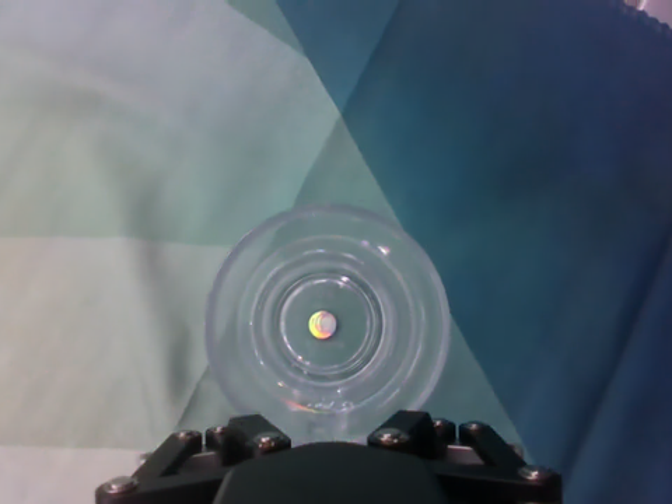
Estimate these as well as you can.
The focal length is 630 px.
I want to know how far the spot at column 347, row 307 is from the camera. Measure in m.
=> About 0.357m
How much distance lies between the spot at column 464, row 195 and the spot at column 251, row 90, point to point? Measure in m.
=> About 0.140m
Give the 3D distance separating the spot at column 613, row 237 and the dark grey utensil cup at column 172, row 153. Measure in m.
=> Not in this picture
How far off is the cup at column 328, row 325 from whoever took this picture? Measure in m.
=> About 0.356m
